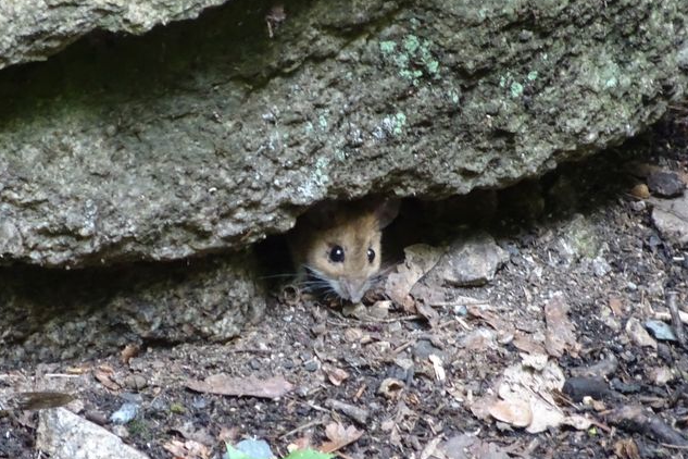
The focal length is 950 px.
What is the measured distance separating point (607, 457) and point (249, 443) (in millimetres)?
1524

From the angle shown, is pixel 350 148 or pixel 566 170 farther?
pixel 566 170

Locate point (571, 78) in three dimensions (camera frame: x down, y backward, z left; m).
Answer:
(-0.71, -4.44, -1.06)

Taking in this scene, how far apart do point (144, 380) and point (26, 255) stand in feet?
2.76

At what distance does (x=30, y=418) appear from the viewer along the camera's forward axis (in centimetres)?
398

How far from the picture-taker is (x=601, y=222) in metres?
5.41

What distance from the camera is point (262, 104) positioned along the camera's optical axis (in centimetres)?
399

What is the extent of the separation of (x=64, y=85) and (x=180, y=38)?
0.49 meters

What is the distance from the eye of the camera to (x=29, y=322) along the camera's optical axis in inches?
174

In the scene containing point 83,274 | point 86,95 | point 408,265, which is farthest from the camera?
point 408,265

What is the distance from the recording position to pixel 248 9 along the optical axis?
3734 millimetres

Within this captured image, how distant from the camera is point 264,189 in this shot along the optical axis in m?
4.15

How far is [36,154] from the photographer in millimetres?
3718

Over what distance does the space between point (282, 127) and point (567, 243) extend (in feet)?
6.63

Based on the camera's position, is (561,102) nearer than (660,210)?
Yes

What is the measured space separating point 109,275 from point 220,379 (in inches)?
28.0

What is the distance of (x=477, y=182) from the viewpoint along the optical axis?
182 inches

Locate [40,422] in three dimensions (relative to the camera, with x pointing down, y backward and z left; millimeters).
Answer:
(803, -3928, 1263)

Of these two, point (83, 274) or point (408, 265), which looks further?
point (408, 265)

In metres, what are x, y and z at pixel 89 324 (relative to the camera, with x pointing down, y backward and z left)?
(0.45, -4.51, 1.22)

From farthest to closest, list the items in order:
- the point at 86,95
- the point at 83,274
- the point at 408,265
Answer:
1. the point at 408,265
2. the point at 83,274
3. the point at 86,95

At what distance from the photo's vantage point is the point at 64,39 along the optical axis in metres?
3.32

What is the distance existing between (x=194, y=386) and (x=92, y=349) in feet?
2.02
